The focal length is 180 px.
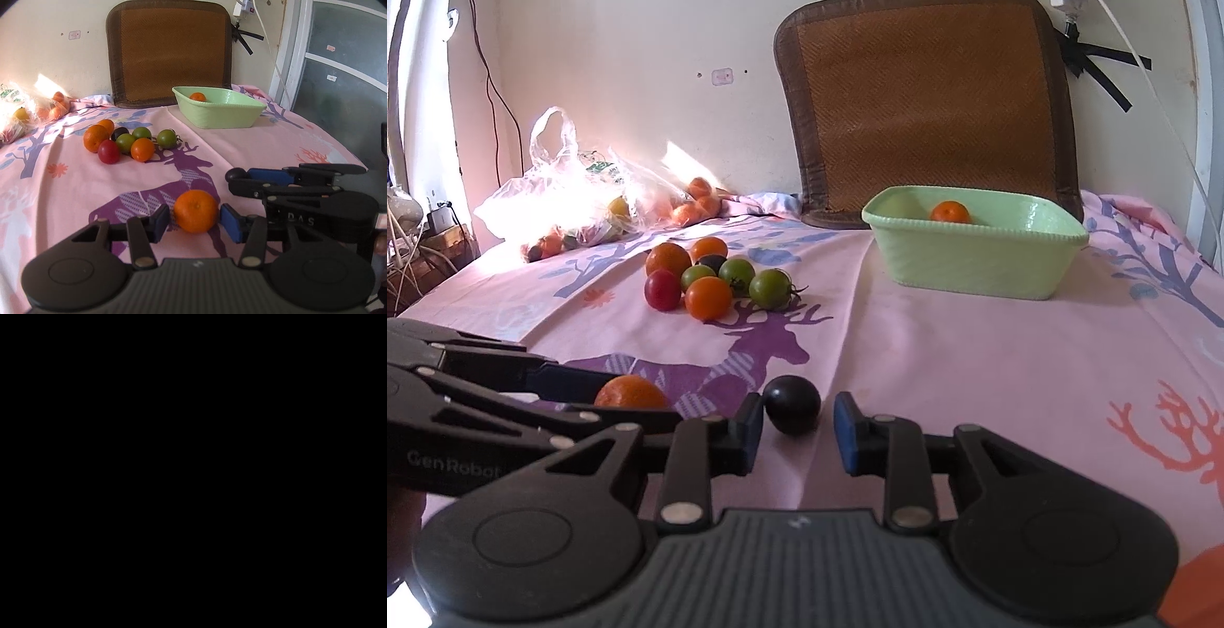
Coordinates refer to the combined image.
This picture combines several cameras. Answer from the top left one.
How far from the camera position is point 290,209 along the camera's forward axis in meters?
0.11

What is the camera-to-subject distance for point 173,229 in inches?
6.03

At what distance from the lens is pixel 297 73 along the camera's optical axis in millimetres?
577

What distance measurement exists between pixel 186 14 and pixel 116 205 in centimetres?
52.8

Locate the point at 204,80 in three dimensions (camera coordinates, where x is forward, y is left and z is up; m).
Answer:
(0.537, -0.021, 0.278)

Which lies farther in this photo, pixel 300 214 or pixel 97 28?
pixel 97 28

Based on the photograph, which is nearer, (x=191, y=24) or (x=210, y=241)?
(x=210, y=241)

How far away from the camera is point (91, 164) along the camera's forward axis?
20.7 cm

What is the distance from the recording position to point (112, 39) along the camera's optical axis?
0.35m

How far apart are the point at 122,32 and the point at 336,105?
28.61 inches

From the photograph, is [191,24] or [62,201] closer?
[62,201]

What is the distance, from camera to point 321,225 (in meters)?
0.09

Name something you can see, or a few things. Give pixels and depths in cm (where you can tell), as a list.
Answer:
- green basin (217,116): 31.3 cm
- orange (196,210): 13.7 cm
- glass door (339,84)
- white cable (271,53)
- woven cushion (169,53): 44.1 cm

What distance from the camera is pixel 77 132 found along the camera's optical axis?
27.5cm

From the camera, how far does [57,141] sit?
0.23 m

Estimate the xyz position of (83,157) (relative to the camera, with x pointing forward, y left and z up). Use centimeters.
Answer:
(21.6, 16.1, 1.2)

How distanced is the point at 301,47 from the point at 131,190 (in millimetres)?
761

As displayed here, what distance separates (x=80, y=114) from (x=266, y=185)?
44.4 cm
